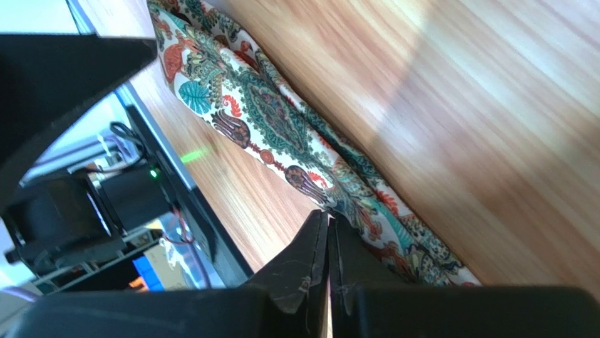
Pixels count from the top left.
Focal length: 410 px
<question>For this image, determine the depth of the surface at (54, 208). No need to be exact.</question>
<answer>38 cm</answer>
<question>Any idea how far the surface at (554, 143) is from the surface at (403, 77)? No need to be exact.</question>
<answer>4 cm</answer>
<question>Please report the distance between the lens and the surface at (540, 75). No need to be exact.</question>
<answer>6 cm</answer>
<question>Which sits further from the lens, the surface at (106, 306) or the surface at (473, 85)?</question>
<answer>The surface at (473, 85)</answer>
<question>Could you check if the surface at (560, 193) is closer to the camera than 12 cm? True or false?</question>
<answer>True</answer>
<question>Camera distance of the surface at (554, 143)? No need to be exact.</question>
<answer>7 cm</answer>
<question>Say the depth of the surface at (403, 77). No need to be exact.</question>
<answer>9 cm</answer>
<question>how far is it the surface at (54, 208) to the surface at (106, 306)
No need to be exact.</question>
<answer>40 cm</answer>
